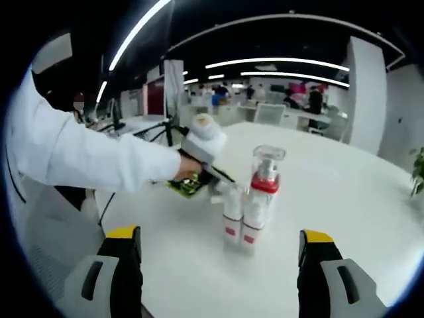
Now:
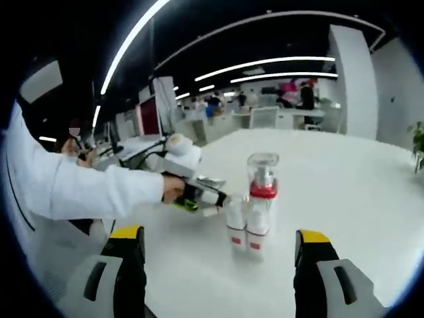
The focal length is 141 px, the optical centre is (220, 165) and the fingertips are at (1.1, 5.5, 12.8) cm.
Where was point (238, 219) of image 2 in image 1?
[236, 210]
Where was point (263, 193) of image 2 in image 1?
[264, 186]
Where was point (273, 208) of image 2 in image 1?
[273, 203]
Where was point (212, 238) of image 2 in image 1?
[207, 226]
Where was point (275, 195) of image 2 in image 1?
[276, 190]
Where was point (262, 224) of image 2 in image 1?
[259, 218]
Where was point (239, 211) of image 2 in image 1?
[238, 201]
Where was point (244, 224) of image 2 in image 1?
[241, 215]
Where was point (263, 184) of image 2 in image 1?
[266, 177]
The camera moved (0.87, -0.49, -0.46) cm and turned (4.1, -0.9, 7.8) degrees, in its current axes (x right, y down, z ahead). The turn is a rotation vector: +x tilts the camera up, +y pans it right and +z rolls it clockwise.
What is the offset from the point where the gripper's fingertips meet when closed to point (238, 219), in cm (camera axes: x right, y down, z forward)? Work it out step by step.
In image 1: (236, 210)
Lens distortion: small
Corrected for the turn = (236, 210) rotated by (-4.1, 0.9, -7.8) degrees = (246, 219)
Parallax in x = 246 − 238 = 8 px, too small to triangulate
Estimated depth ≈ 17.0 cm
Right of the camera ≈ 2.3 cm
Down from the camera ≈ 6.9 cm
From the fingertips = (right, down, depth) − fingertips = (2.3, 6.9, 17.0) − (1.1, 5.5, 12.8) = (1.2, 1.4, 4.2) cm
Would the fingertips close on that exact spot? no
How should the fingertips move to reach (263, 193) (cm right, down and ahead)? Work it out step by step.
In image 1: (264, 186)
Lens distortion: small
Corrected for the turn = (264, 186) rotated by (-4.1, 0.9, -7.8) degrees = (270, 190)
Parallax in x = 270 − 263 = 7 px, too small to triangulate
Estimated depth ≈ 16.8 cm
Right of the camera ≈ 5.3 cm
Down from the camera ≈ 3.4 cm
From the fingertips = (right, down, depth) − fingertips = (5.3, 3.4, 16.8) − (1.1, 5.5, 12.8) = (4.2, -2.1, 4.0) cm
Would the fingertips close on that exact spot? no
